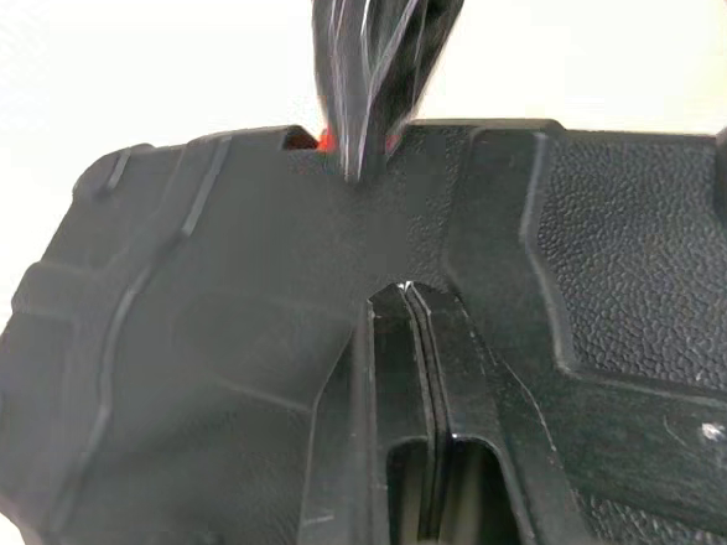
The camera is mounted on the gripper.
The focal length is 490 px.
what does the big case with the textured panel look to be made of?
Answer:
molded plastic
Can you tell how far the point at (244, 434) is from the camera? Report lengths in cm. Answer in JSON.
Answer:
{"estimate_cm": 11.0}
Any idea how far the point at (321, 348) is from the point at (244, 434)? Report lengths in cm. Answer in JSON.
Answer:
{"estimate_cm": 2.6}
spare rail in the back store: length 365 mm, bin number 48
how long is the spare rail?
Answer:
The spare rail is 365 mm long.
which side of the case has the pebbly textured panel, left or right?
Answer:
the right side
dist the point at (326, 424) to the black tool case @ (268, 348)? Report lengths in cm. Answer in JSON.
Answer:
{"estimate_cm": 5.7}
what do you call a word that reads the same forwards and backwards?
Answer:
a palindrome
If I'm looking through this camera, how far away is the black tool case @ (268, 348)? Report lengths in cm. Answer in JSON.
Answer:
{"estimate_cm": 11.8}
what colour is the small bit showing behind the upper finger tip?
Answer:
red
